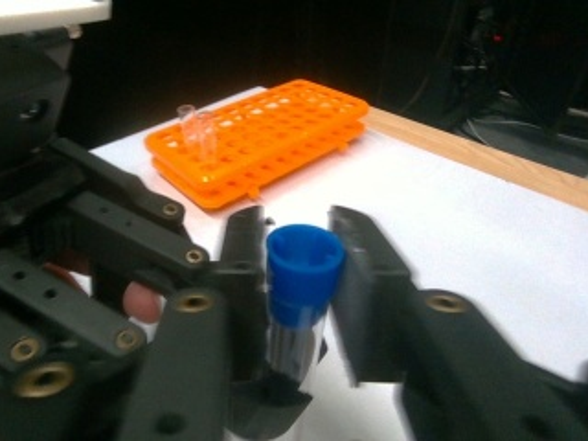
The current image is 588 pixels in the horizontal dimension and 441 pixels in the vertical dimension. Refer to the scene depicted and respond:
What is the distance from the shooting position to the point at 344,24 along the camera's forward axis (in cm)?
155.2

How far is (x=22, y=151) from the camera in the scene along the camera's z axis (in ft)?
0.366

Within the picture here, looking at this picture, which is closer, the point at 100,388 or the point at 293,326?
the point at 100,388

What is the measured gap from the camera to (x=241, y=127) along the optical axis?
0.440 metres

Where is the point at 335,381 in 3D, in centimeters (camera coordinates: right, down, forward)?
(2.6, 10.4, 26.1)

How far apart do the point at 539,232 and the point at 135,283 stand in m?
0.364

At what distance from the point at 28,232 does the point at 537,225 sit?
1.327 feet

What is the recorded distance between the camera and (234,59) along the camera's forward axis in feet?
4.376

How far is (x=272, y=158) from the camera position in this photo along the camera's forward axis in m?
0.409

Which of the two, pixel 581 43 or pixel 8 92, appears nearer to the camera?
pixel 8 92

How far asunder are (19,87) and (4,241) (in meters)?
0.042

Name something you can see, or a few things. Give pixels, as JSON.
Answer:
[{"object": "blue screw cap", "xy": [302, 276]}]

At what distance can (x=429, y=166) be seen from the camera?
18.16 inches

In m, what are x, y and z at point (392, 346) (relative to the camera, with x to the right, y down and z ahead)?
(0.018, 0.023, 0.076)

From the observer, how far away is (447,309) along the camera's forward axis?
0.069 m

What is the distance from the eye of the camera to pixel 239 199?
0.411 m

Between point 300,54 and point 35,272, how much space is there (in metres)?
1.771

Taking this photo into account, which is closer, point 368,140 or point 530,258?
point 530,258
